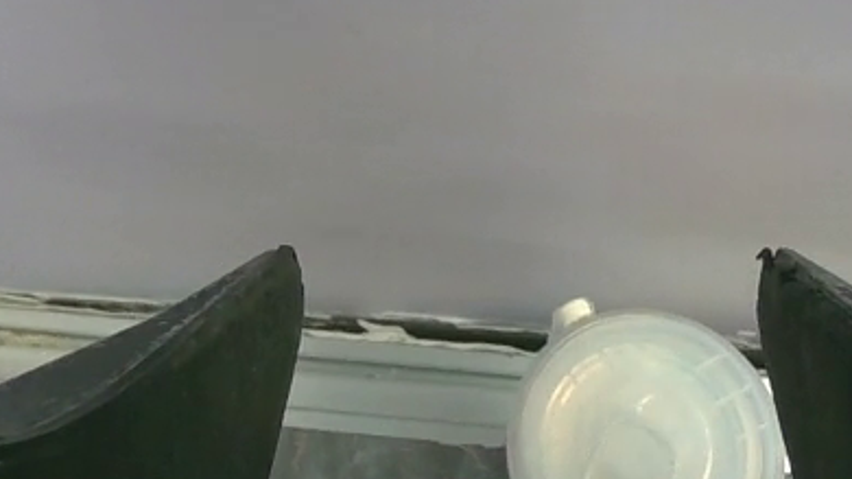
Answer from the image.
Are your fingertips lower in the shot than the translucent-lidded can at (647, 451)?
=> No.
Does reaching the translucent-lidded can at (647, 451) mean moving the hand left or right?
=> Right.
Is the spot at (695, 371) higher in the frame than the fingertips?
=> No.
